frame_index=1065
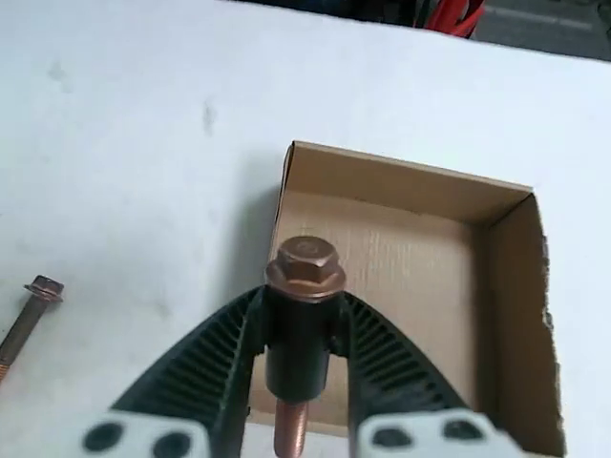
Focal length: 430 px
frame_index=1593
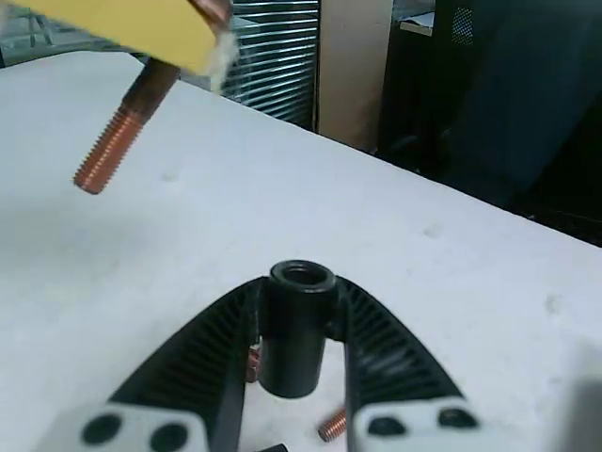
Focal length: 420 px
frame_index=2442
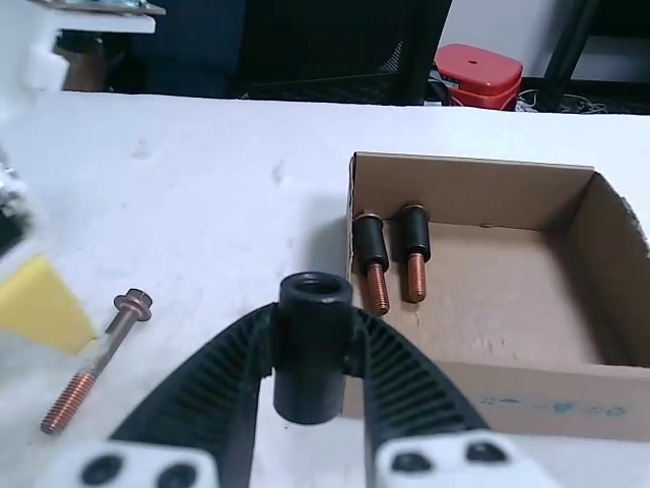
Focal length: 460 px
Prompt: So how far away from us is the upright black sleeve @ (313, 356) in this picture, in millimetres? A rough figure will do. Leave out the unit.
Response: 116

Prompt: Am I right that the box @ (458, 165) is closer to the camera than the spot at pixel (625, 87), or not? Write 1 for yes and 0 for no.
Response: 1

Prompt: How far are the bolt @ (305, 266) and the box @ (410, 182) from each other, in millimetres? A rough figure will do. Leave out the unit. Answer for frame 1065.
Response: 179

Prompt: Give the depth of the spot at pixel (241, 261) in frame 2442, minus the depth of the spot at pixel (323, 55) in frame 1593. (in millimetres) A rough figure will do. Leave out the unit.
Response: -1307

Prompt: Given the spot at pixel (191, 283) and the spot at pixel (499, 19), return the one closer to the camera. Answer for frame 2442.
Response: spot at pixel (191, 283)

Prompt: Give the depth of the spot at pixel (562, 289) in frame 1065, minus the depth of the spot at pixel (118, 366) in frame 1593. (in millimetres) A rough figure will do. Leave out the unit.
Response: 64

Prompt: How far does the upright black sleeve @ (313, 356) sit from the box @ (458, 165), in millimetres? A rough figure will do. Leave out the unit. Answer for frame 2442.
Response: 207

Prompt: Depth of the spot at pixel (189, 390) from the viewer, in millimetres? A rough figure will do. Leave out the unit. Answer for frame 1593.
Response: 82

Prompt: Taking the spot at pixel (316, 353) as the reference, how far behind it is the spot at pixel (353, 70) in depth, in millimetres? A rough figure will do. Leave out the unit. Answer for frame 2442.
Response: 640

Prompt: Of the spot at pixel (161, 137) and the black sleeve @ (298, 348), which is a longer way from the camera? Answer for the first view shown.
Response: spot at pixel (161, 137)

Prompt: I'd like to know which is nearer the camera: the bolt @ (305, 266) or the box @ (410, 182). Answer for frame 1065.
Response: bolt

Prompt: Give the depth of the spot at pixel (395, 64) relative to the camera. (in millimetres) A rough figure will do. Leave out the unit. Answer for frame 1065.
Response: 377

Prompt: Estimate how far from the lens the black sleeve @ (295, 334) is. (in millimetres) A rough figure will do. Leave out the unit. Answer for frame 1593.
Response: 114

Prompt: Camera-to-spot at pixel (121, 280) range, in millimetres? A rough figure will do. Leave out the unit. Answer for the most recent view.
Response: 271

